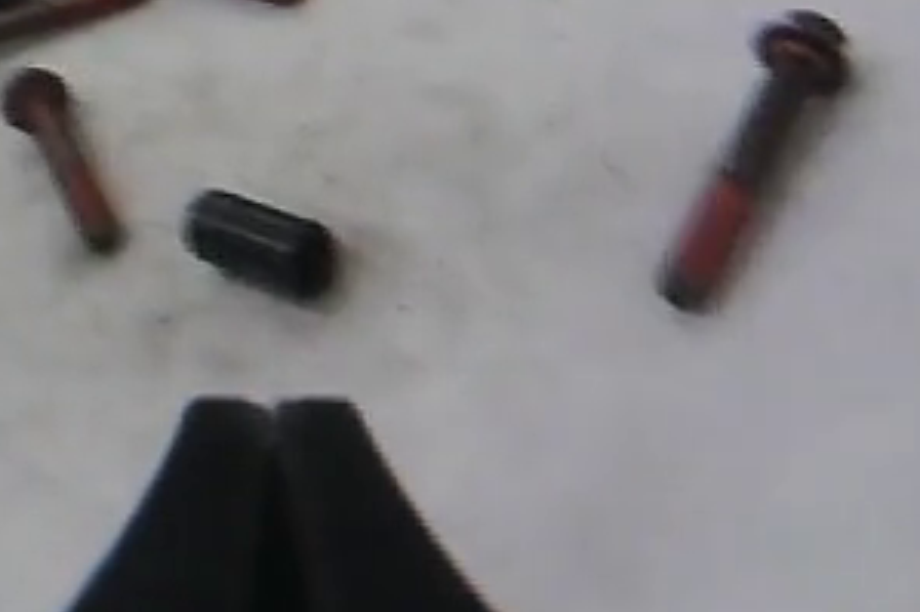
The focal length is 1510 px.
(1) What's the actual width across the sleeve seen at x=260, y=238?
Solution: Somewhere near 1.8 cm.
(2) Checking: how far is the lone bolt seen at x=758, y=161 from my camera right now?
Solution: I'd say 31.7 cm.
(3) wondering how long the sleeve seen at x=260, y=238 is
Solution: Around 3.9 cm, longest side.
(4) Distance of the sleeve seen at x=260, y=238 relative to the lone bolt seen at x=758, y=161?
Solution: Estimated: 11.0 cm.
